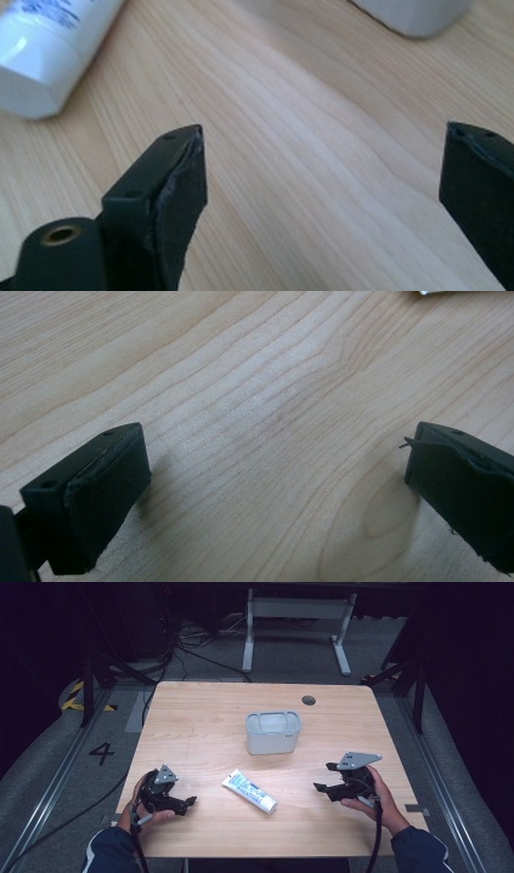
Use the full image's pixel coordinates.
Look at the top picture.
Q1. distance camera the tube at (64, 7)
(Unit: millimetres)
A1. 183 millimeters.

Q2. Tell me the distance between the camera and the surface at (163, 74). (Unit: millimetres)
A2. 205 millimeters.

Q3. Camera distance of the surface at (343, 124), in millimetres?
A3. 187 millimeters.

